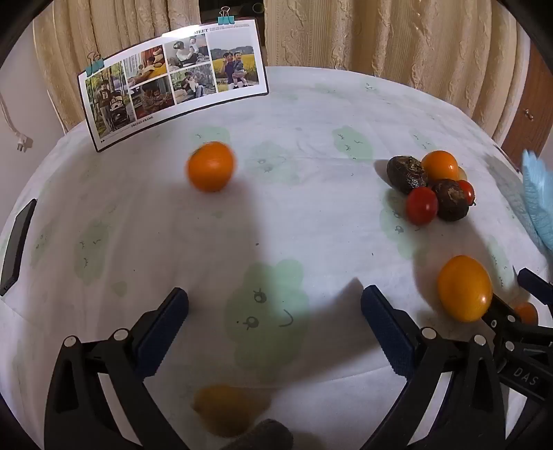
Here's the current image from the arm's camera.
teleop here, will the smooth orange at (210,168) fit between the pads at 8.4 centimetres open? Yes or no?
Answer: Yes.
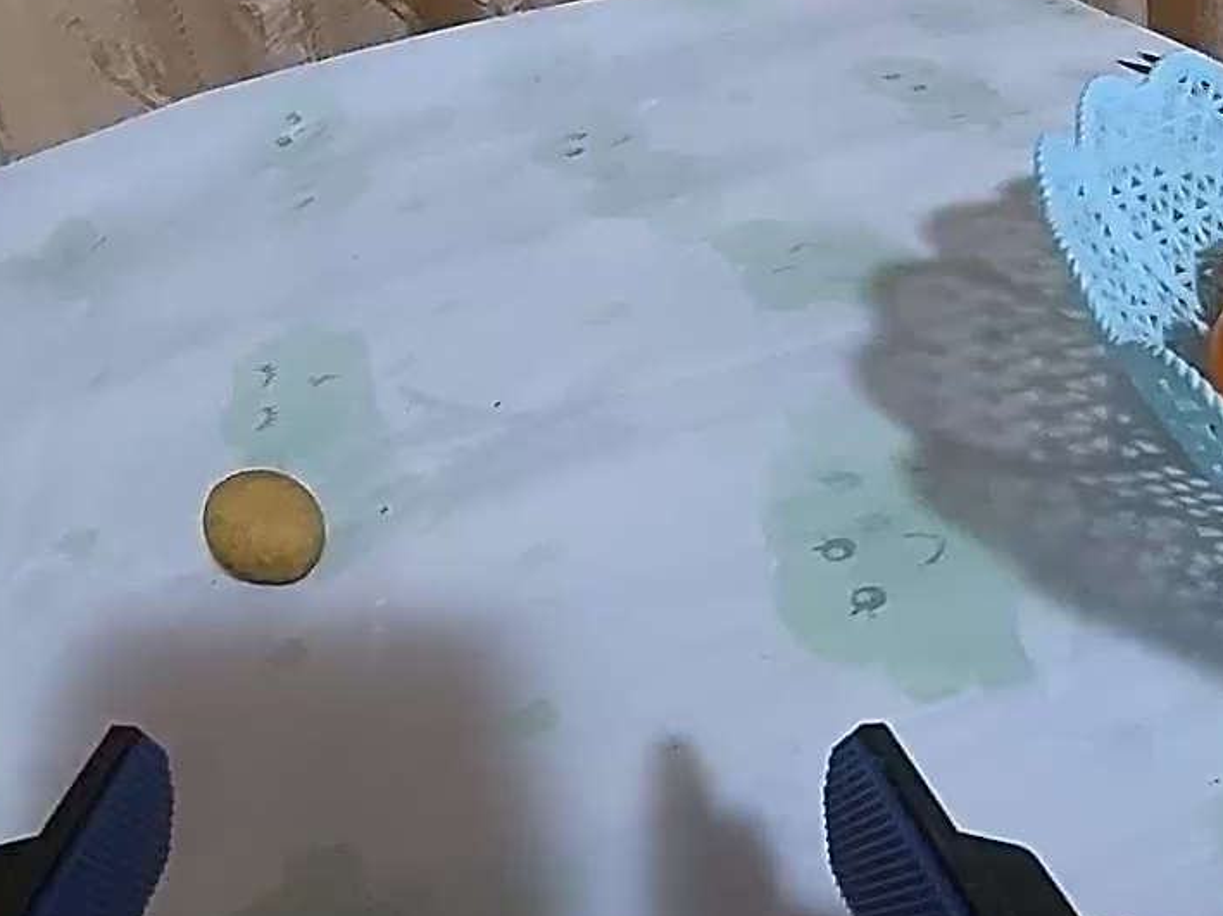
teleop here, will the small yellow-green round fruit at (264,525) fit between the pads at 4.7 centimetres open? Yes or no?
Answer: Yes.
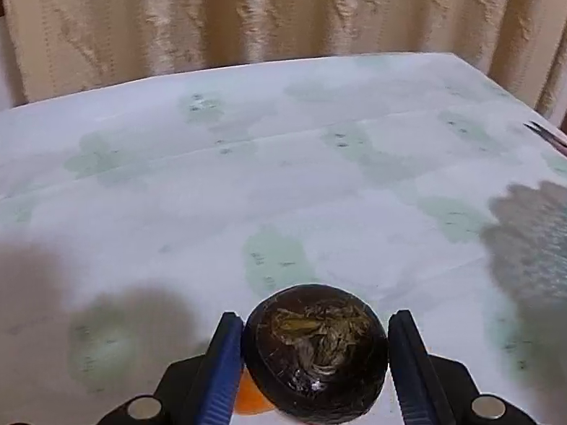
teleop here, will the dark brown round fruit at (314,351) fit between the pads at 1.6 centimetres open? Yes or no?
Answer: No.
